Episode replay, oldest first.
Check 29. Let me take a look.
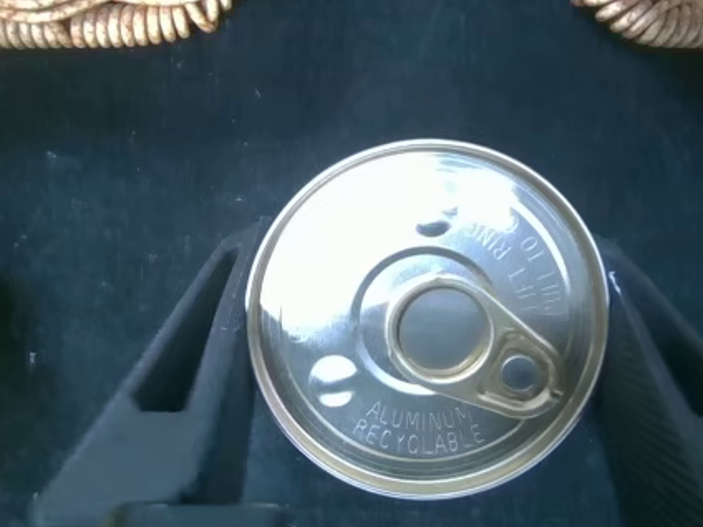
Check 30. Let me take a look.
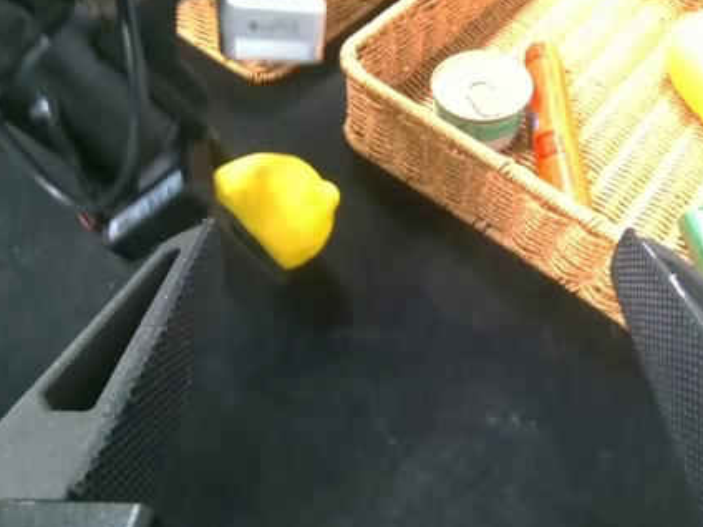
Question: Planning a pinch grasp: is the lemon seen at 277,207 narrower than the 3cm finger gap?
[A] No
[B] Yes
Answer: [A] No

